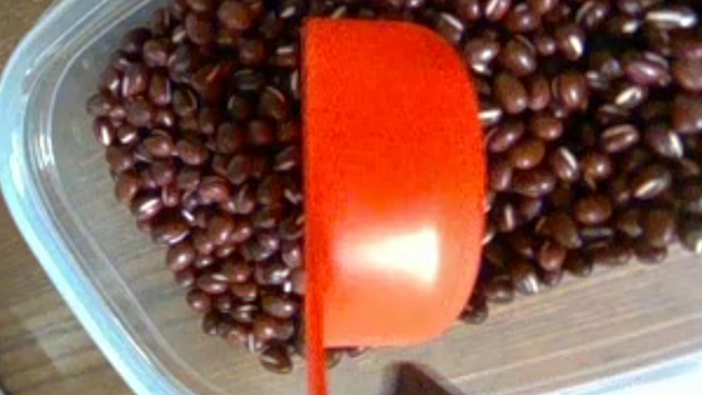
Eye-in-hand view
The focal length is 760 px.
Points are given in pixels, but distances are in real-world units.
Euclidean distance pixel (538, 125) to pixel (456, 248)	4.0cm
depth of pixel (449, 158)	13.2cm
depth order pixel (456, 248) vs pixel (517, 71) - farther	Pixel (517, 71)
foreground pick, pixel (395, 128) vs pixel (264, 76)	Pixel (395, 128)
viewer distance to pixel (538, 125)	16.0cm
